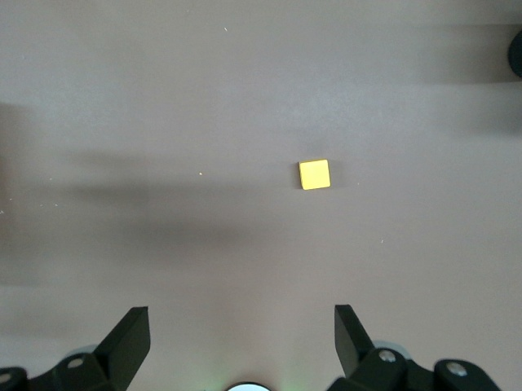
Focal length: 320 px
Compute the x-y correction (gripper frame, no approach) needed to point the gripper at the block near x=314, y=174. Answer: right by 10.7 cm, up by 5.2 cm
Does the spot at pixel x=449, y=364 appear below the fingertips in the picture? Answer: yes
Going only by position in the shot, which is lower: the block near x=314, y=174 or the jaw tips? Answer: the jaw tips
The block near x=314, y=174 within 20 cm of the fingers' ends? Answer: no
